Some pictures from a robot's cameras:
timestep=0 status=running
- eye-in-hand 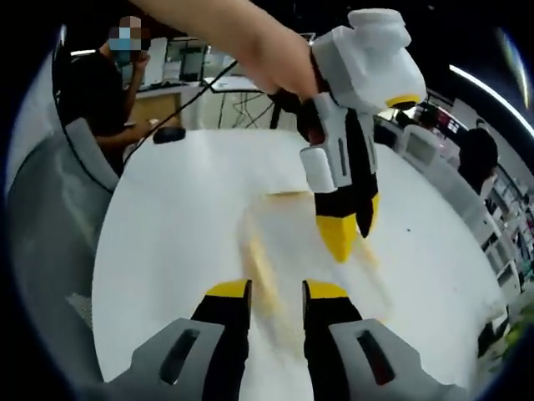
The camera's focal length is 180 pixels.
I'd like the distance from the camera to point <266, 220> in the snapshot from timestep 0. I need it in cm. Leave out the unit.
26.8

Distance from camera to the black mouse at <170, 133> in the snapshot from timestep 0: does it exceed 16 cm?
yes

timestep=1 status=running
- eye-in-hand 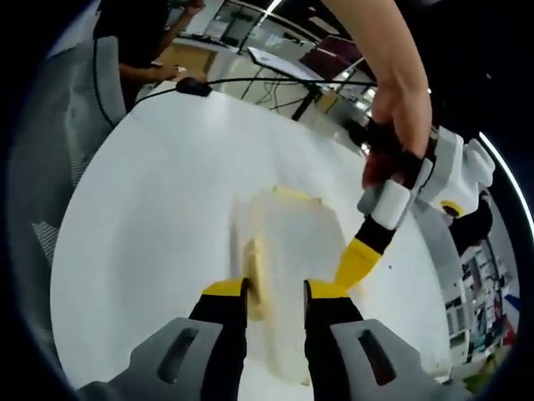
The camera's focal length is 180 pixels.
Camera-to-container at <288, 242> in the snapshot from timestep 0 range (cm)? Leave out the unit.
24.6

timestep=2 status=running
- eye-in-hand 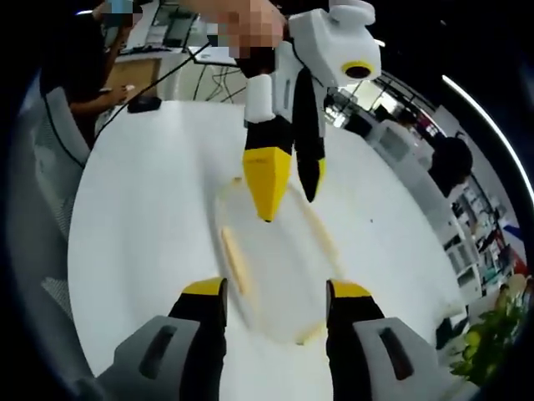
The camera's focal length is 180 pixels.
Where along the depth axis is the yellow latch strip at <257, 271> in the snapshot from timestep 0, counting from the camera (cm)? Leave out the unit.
20.4

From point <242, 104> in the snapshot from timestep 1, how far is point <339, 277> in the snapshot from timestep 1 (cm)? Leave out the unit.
48.6

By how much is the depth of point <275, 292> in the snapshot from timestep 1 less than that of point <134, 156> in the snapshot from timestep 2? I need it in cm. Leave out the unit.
4.7

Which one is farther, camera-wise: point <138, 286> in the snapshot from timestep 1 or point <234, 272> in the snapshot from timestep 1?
point <234, 272> in the snapshot from timestep 1

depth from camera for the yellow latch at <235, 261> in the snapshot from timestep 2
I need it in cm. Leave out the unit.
14.5

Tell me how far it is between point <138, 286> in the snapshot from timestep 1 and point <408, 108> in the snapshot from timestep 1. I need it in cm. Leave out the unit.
28.6

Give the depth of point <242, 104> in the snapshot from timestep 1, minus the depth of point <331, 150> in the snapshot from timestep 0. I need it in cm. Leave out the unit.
33.5

